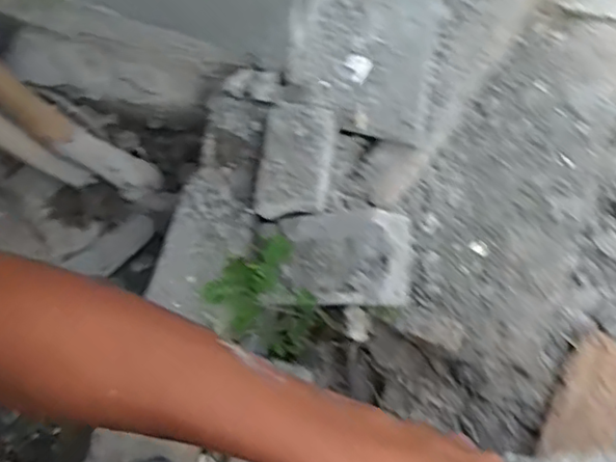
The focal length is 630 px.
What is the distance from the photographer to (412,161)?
0.72m

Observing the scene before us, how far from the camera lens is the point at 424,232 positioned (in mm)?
719

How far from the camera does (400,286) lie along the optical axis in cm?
69.9

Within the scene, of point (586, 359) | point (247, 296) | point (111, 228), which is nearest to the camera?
point (586, 359)

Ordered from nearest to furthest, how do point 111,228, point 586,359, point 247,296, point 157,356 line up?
point 157,356 < point 586,359 < point 247,296 < point 111,228

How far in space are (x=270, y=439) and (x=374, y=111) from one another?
0.48 metres

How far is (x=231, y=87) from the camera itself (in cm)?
76.3

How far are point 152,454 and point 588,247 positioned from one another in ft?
1.65

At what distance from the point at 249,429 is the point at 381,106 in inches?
19.17

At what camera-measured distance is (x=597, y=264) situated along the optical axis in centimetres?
68.6

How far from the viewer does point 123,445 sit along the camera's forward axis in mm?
677

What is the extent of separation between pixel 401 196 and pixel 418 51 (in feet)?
0.56

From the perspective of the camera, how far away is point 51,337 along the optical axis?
30.7cm

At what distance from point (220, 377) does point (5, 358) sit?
0.336 feet

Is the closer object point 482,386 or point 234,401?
point 234,401

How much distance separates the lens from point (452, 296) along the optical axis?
2.297 ft

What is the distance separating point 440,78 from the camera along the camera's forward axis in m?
0.72

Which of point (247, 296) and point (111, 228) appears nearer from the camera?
point (247, 296)

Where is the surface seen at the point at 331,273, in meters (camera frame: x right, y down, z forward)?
(0.027, 0.046, 0.723)

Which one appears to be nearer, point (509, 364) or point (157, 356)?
point (157, 356)

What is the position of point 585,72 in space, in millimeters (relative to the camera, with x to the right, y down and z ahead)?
(318, -183, 713)

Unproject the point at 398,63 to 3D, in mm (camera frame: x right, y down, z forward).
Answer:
(107, -197, 727)

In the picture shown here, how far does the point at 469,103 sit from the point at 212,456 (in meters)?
0.52
